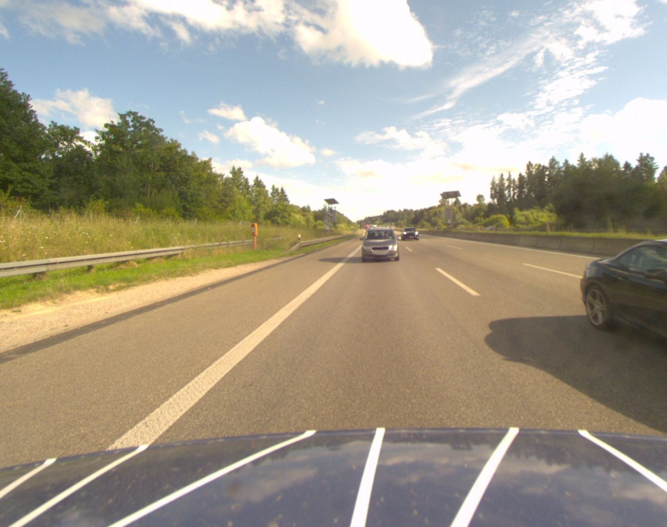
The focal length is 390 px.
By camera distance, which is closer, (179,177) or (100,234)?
(100,234)

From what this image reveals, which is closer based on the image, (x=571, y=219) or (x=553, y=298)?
(x=553, y=298)

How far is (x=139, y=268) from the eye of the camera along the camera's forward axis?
1537 centimetres

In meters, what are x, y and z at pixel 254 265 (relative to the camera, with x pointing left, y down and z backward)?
(3.61, 0.02, -19.41)

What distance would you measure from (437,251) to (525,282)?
14618 millimetres

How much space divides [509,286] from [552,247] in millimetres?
15347

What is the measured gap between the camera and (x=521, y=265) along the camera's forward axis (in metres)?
15.0

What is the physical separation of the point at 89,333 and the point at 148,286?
17.8ft

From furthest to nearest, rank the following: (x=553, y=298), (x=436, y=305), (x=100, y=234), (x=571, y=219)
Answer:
(x=571, y=219) > (x=100, y=234) > (x=436, y=305) > (x=553, y=298)

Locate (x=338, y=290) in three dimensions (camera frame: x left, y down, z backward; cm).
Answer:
(-21, 72, -1108)

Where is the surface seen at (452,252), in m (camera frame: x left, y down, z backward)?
(-7.49, -0.69, -23.70)

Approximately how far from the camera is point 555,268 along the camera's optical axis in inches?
260

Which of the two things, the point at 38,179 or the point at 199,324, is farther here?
the point at 38,179

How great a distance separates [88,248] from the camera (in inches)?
663

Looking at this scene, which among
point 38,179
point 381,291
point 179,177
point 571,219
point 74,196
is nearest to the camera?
point 381,291

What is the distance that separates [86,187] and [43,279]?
4991 centimetres

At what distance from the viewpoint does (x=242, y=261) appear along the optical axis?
19.7 meters

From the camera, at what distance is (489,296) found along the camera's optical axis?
8.97m

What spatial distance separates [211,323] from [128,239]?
1464 cm

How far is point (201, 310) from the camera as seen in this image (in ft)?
30.0

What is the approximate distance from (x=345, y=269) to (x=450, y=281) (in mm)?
5705

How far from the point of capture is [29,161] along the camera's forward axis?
40.6m

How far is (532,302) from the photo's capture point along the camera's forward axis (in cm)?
803
